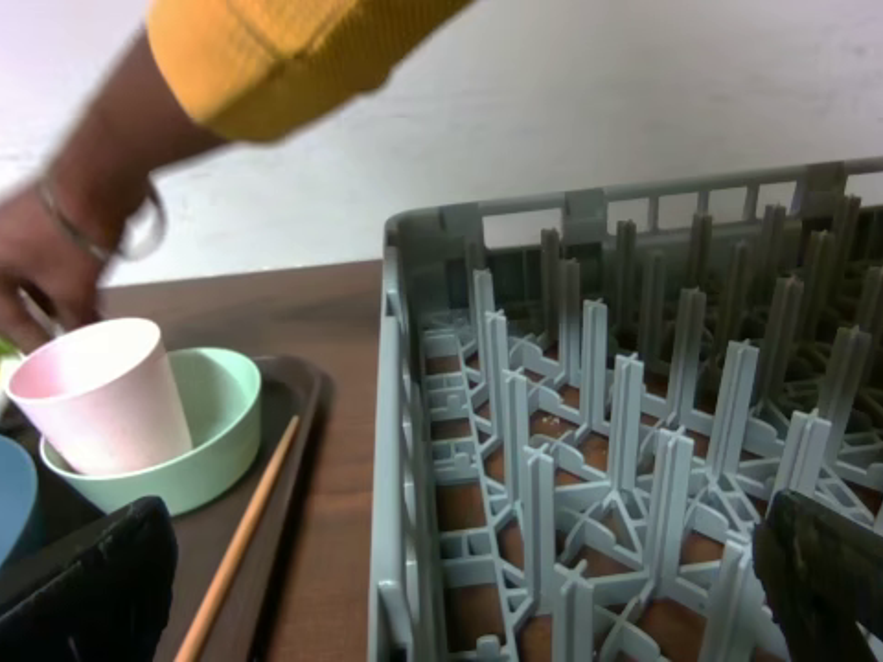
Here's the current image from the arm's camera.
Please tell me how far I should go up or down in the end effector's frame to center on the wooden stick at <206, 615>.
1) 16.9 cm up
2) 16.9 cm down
2
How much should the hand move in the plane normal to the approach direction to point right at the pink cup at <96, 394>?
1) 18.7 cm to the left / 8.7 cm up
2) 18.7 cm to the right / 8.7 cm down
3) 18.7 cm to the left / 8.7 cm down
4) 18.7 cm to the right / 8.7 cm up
3
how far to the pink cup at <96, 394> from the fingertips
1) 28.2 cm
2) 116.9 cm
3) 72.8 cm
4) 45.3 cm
1
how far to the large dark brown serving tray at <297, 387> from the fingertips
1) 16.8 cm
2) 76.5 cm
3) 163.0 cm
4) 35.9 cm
4
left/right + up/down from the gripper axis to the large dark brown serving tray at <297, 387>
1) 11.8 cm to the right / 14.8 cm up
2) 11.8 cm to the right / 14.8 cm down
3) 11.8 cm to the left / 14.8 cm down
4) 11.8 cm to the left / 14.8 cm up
3
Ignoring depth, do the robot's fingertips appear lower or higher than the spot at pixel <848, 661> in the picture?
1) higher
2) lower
1
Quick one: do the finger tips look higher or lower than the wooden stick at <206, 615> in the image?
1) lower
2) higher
2
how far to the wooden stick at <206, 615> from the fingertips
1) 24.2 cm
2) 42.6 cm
1
